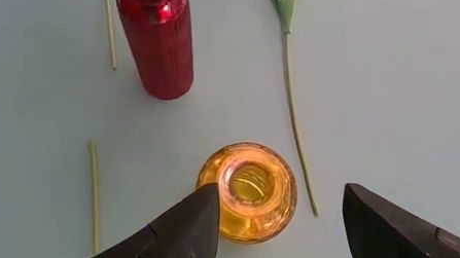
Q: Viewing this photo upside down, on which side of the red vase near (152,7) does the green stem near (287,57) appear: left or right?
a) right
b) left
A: b) left
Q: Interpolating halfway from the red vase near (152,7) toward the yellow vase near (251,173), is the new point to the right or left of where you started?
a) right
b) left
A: a) right
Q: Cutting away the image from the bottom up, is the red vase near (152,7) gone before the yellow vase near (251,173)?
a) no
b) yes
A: a) no
